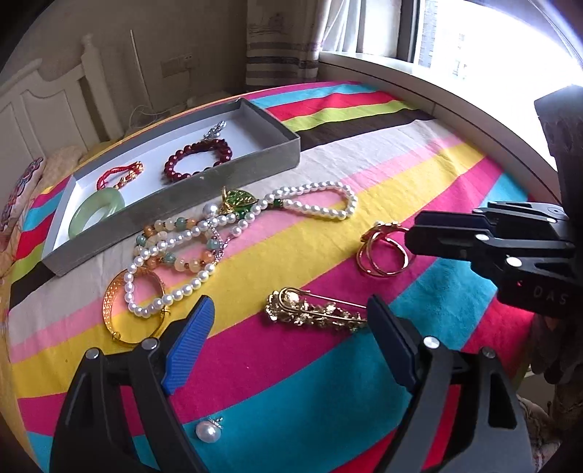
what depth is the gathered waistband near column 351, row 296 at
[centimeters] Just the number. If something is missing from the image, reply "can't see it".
can't see it
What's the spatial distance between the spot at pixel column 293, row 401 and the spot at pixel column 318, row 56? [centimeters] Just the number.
78.4
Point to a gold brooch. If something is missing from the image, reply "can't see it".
column 313, row 311
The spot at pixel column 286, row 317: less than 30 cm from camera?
yes
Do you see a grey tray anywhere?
yes
